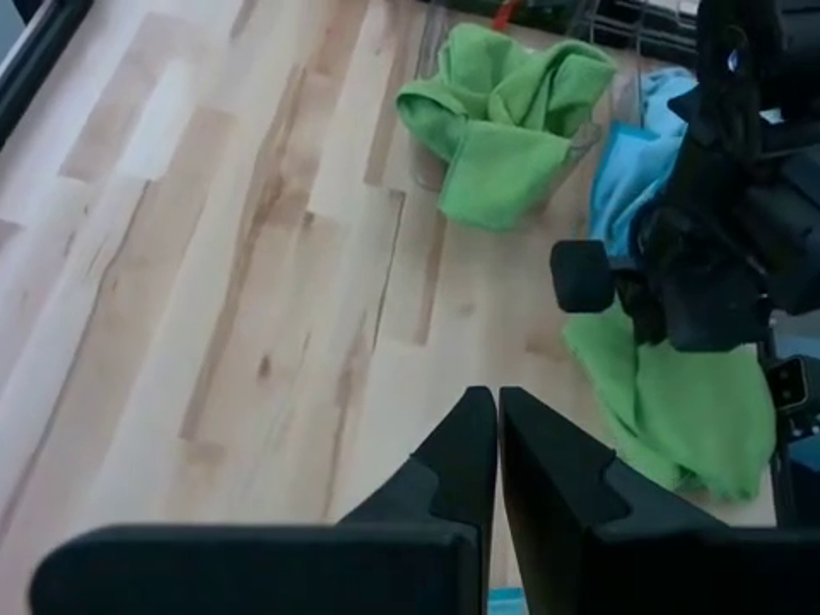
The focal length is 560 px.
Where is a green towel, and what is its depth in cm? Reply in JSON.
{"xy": [501, 134], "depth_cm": 43.4}
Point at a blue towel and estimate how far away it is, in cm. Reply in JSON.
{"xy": [641, 151], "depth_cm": 46.9}
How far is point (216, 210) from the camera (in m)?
0.50
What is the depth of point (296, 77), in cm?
57.7
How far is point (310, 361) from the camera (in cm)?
45.7
